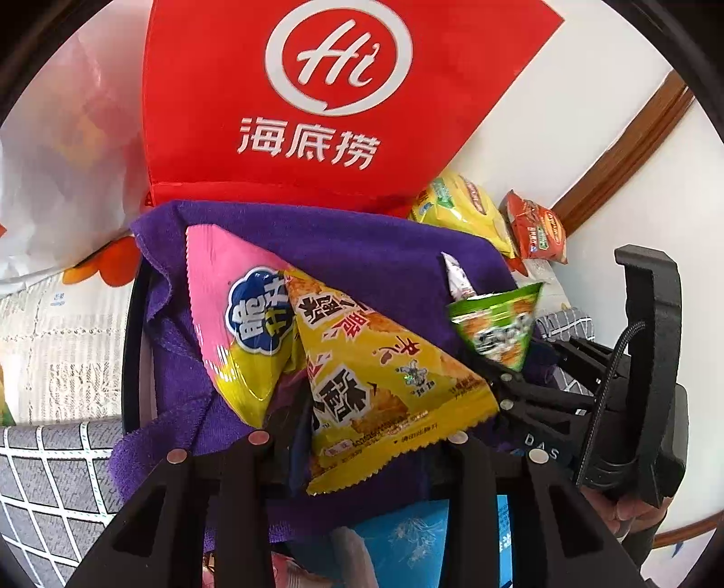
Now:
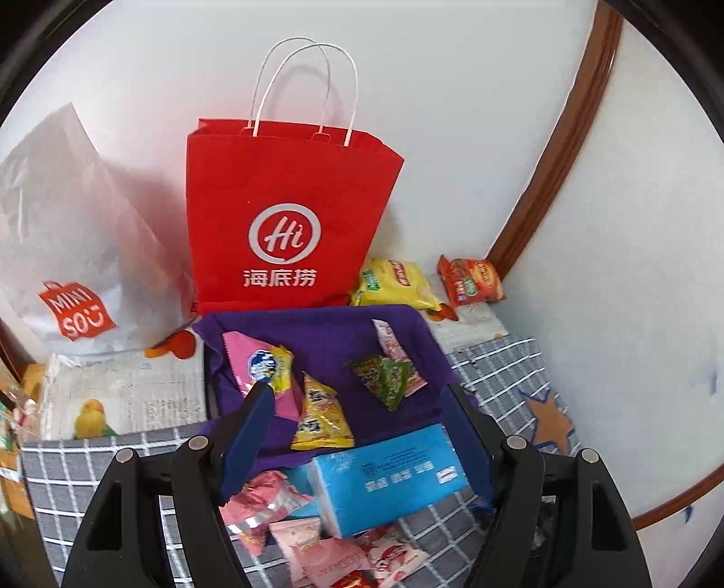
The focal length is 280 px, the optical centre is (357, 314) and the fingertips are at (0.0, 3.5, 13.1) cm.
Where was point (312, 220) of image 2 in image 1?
[401, 38]
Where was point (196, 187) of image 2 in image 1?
out of view
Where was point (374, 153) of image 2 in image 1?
out of view
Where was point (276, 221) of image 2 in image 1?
[330, 26]
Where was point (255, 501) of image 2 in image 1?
out of view
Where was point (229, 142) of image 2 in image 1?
out of view
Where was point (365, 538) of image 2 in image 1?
out of view
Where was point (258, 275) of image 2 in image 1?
[269, 131]
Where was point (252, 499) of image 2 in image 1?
out of view
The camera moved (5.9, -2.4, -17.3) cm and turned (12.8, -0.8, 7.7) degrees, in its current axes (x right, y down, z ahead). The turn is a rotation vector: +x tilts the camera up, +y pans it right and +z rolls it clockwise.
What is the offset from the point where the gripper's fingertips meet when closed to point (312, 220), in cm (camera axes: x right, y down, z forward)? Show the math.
Match in image 1: (401, 38)
Lens distortion: too large to triangulate
Depth: about 30.4 cm
Right of the camera: about -5.0 cm
Down from the camera: about -10.8 cm
From the fingertips = (right, down, depth) - fingertips = (-5.0, -10.8, 30.4) - (0.0, 3.5, 13.1) = (-5.0, -14.3, 17.3) cm
Would closing now pinch that exact spot? no
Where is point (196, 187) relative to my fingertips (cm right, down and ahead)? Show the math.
Match in image 1: out of view, so can't triangulate
Depth: about 22.0 cm
Right of the camera: about -15.7 cm
Down from the camera: about -12.5 cm
From the fingertips = (right, down, depth) - fingertips = (-15.7, -12.5, 22.0) - (0.0, 3.5, 13.1) = (-15.7, -16.0, 8.9) cm
Would closing now pinch that exact spot? no
